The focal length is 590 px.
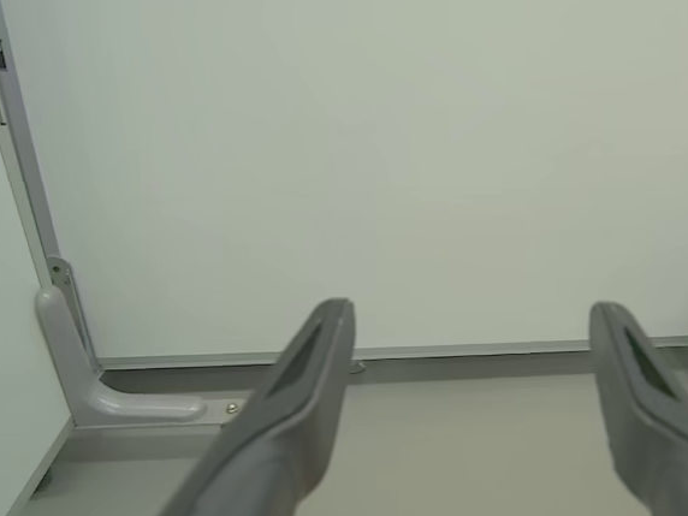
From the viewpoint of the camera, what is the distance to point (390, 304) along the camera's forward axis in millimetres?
860

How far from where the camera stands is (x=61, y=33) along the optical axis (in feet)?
2.374

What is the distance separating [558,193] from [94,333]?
675 mm

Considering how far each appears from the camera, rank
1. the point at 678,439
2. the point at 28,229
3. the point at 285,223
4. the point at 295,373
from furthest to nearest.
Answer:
1. the point at 285,223
2. the point at 28,229
3. the point at 295,373
4. the point at 678,439

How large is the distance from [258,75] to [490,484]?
1.912 feet

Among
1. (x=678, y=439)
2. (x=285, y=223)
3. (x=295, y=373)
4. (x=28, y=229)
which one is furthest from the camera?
(x=285, y=223)

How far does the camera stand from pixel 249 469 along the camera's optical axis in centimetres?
7.4

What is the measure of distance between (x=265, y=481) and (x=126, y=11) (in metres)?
0.741

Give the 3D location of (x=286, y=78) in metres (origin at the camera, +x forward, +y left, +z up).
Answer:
(0.737, 0.064, 0.214)

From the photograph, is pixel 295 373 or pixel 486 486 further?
pixel 486 486

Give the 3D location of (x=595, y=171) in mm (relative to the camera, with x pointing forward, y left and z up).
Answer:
(771, -345, 121)

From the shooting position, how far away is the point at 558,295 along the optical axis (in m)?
0.849

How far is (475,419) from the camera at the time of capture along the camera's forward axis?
0.844 meters

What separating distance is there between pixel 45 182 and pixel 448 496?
63.2 centimetres

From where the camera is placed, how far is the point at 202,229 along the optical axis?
0.817 metres

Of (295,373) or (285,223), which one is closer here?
(295,373)

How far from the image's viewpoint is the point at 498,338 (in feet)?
2.898

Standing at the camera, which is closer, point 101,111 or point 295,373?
point 295,373

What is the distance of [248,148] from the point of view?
77.3 cm

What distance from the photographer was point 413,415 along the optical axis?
866 millimetres

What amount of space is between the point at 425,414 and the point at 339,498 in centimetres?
19.4

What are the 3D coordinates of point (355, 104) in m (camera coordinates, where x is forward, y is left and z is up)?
(0.747, -0.017, 0.190)

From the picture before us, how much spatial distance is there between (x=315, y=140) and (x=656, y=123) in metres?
0.452
